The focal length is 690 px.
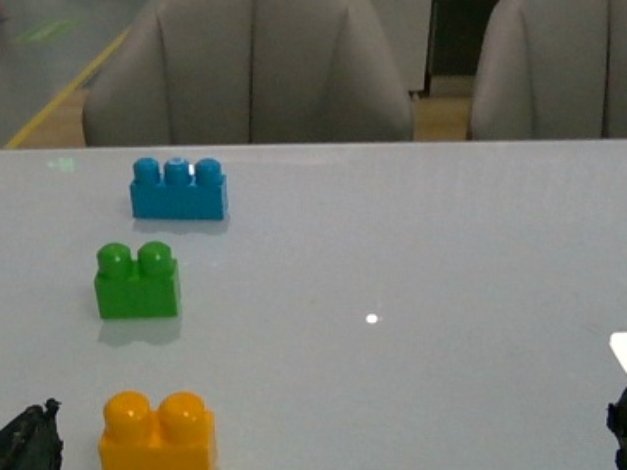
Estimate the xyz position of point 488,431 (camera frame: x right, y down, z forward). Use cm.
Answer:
(11.3, 12.7, 45.1)

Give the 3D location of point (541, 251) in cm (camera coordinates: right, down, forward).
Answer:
(21.3, 1.6, 66.2)

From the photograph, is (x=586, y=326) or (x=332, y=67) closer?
(x=586, y=326)

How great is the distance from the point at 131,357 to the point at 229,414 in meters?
0.100

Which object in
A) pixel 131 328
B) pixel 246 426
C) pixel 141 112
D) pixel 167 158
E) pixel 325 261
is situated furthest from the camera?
pixel 141 112

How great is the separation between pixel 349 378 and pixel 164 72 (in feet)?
2.186

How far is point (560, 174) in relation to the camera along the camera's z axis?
0.832 m

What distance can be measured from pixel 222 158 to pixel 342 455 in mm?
528

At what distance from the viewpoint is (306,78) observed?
3.330 ft

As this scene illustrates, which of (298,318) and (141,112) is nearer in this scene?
(298,318)

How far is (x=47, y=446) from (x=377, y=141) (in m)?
0.897

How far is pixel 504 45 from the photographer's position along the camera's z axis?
1.025 metres

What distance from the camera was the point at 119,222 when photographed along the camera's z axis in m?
0.713

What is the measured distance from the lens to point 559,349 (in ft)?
1.721

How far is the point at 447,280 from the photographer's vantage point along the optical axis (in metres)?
0.613

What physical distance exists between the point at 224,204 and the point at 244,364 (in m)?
0.236

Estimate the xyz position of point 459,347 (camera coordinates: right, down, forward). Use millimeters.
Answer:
(109, 85, 528)

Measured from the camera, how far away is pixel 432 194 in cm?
77.7

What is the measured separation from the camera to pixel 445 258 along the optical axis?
64.8 cm

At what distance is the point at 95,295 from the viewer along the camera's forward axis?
582 mm

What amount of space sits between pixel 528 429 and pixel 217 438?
0.658 feet

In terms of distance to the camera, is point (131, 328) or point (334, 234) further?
point (334, 234)

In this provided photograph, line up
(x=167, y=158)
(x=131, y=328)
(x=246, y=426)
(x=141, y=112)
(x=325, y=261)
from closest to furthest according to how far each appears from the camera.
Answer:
(x=246, y=426)
(x=131, y=328)
(x=325, y=261)
(x=167, y=158)
(x=141, y=112)
